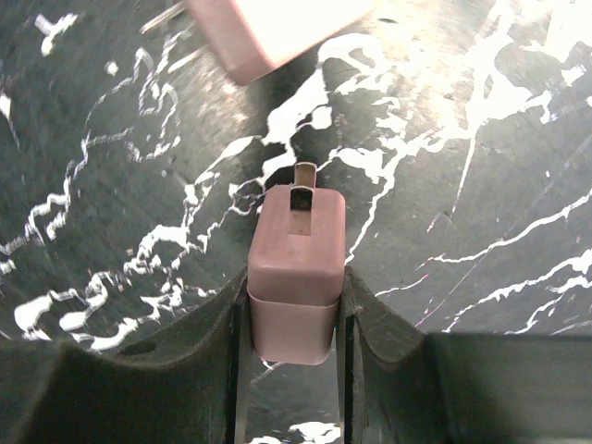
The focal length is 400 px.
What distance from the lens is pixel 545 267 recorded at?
0.564 ft

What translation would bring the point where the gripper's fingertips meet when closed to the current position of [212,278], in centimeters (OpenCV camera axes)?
(-3.8, 0.6, 3.2)

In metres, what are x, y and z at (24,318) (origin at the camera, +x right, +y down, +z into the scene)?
(-0.129, 0.046, 0.196)

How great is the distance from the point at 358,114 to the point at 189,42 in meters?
0.062

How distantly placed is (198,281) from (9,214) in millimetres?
80

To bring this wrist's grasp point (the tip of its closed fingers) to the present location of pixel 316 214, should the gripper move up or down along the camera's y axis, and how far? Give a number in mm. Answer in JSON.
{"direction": "up", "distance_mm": 22}

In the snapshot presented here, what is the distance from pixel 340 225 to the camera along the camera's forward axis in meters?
0.127

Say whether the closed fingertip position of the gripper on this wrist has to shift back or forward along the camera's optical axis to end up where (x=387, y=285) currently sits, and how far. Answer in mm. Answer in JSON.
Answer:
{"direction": "forward", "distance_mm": 30}

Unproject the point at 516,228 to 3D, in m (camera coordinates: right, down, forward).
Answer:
(0.093, 0.003, 0.164)

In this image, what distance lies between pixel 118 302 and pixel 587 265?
0.214 m

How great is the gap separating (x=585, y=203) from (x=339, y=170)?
0.338 feet

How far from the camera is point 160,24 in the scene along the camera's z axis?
13.3 cm

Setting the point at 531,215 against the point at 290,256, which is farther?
the point at 531,215

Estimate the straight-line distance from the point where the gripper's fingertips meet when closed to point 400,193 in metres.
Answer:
0.052

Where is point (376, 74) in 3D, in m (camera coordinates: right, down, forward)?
(0.028, -0.051, 0.138)

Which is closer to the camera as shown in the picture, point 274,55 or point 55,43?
point 274,55

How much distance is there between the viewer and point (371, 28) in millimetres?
131

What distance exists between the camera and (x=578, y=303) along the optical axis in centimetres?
18.1

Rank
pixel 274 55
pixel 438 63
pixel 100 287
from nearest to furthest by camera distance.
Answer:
pixel 274 55, pixel 438 63, pixel 100 287

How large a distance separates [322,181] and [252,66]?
0.057 m

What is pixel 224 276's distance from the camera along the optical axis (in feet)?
0.590

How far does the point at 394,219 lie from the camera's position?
16.4 centimetres

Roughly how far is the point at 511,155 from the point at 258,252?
10.5 centimetres

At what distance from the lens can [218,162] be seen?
0.155 m

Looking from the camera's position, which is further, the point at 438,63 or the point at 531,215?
the point at 531,215

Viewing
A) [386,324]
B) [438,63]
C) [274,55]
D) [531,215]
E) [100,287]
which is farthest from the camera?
[100,287]

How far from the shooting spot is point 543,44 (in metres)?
0.131
